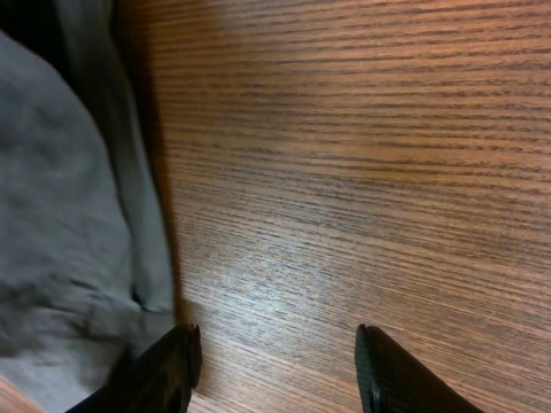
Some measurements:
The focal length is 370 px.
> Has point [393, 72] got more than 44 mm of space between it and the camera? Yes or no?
yes
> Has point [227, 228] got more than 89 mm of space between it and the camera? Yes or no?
yes
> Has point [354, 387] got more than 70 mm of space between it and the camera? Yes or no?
yes
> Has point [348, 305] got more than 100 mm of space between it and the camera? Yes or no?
yes
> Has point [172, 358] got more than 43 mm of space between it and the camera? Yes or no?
yes
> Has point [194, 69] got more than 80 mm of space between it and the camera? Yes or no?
yes
